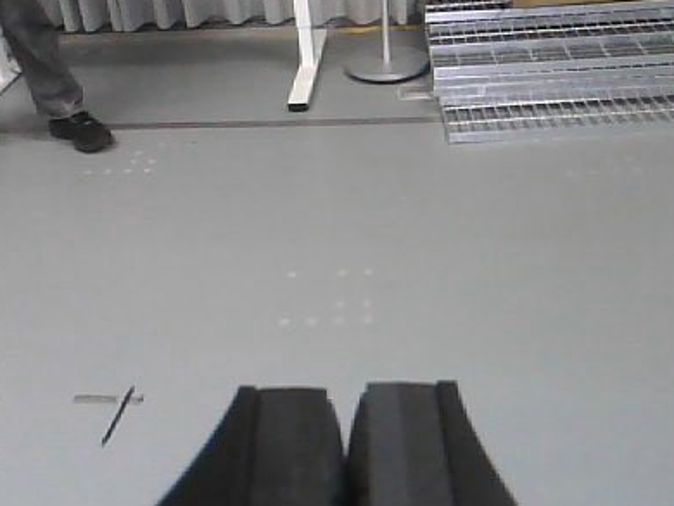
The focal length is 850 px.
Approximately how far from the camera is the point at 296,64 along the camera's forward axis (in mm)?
2810

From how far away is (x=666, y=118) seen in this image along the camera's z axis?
225.1 centimetres

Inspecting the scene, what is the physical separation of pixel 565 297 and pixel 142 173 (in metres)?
1.149

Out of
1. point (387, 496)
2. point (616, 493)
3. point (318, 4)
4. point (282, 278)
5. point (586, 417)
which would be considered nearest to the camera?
point (387, 496)

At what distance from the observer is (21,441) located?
1428 mm

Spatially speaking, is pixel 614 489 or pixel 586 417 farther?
pixel 586 417

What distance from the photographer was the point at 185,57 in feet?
9.691

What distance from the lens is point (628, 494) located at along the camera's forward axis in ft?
4.058

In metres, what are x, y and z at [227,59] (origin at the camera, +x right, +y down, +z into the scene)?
(-0.376, -0.665, 2.906)

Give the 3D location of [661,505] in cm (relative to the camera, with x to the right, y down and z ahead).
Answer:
(45.7, 35.6, 121.7)

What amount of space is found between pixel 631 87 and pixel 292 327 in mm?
1280

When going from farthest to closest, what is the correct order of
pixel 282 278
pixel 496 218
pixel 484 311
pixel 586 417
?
pixel 496 218
pixel 282 278
pixel 484 311
pixel 586 417

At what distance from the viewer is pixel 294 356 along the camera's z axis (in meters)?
1.554

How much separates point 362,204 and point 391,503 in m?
1.896

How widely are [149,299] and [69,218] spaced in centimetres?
44.2

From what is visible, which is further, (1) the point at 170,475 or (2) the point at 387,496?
(1) the point at 170,475

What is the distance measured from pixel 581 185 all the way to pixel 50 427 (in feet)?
4.172

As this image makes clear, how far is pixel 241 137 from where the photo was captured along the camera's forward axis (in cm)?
236.6

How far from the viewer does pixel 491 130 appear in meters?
2.273

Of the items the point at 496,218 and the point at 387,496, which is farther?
the point at 496,218

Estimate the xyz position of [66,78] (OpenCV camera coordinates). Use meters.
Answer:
(-0.748, -0.484, 2.360)

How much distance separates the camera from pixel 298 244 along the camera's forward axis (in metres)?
1.874

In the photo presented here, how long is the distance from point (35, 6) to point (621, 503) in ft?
6.130
